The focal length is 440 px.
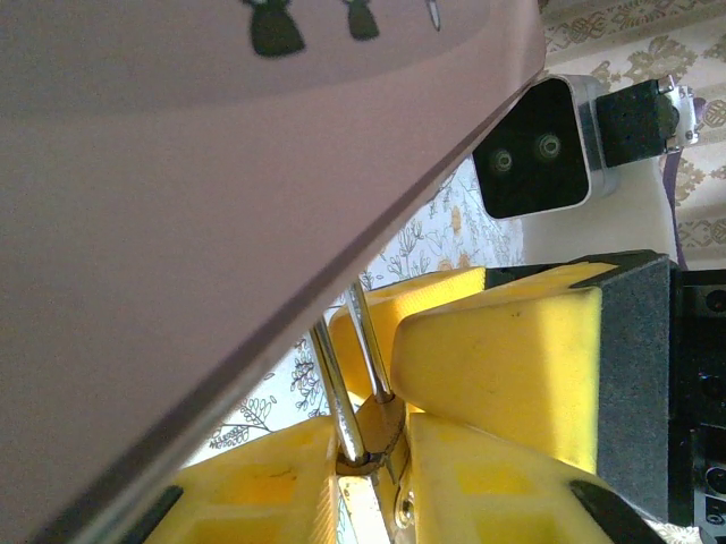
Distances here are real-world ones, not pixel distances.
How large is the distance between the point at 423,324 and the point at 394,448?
0.077 ft

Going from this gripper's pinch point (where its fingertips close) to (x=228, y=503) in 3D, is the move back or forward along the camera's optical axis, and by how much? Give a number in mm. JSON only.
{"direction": "back", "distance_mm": 33}

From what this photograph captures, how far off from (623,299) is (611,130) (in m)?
0.075

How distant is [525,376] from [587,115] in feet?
0.328

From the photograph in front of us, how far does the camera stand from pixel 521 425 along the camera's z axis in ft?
0.253

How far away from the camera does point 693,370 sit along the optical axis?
117 millimetres

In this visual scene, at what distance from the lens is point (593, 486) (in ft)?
0.202

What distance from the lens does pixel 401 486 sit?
8.4cm

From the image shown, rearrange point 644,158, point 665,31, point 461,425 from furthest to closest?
point 665,31 > point 644,158 > point 461,425

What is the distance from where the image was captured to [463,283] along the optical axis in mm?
133

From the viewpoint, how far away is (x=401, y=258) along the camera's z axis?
0.238 m

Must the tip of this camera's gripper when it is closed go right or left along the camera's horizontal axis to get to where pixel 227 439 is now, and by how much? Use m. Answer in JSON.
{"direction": "left", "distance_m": 0.043}

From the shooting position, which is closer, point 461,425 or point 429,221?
point 461,425

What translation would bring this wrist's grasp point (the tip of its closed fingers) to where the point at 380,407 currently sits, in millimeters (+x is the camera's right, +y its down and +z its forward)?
(1, -6, -1)

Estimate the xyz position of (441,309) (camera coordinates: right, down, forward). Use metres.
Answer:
(0.014, 0.007, 0.086)

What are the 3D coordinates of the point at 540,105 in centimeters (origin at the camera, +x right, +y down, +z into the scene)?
(5.7, -5.5, 14.4)

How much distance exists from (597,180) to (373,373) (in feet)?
0.326

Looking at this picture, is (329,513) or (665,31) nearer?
(329,513)

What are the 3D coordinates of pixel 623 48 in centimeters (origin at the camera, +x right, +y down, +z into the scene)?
(32.5, -28.5, 55.4)

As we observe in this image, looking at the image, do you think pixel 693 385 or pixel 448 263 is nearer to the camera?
pixel 693 385

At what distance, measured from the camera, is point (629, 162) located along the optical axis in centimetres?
13.7

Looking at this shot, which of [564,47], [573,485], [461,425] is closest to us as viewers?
[573,485]

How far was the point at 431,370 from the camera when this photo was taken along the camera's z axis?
0.272 ft

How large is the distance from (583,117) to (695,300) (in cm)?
6.3

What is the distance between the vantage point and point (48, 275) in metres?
0.032

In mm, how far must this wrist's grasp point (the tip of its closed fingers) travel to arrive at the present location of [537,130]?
112
